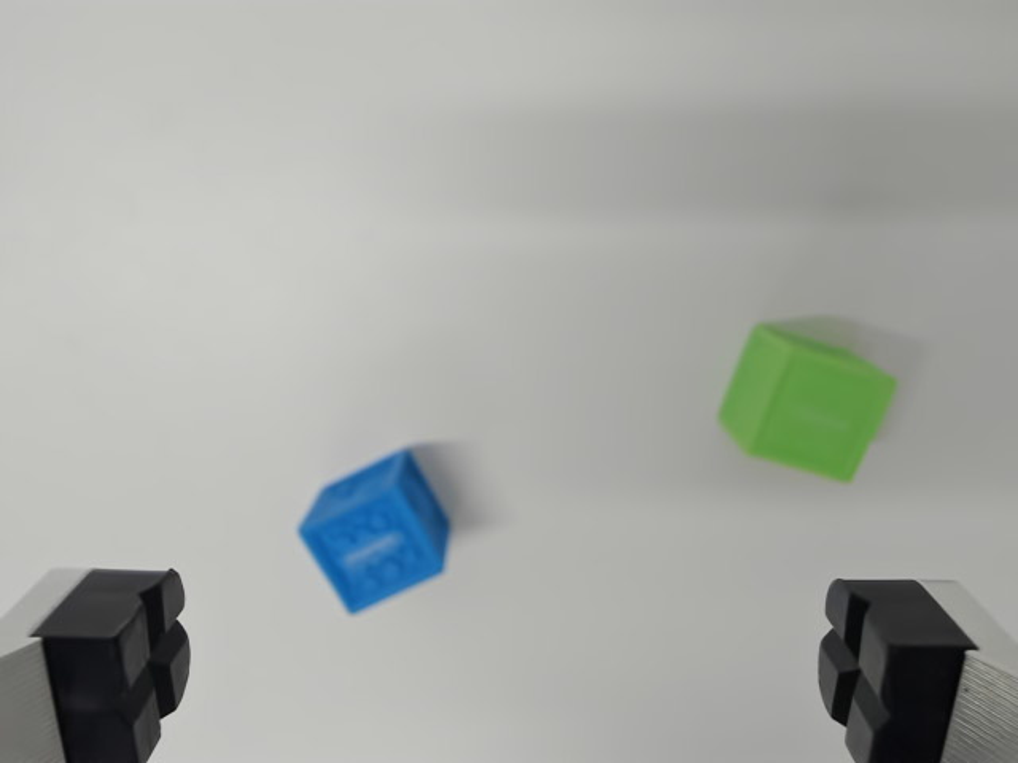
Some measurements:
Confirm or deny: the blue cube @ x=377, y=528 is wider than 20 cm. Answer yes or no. no
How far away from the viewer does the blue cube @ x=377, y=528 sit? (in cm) Around 39.3 cm.
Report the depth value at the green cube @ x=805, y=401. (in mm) Approximately 375 mm.
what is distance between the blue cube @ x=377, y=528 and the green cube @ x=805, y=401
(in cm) I'd say 21.2 cm.
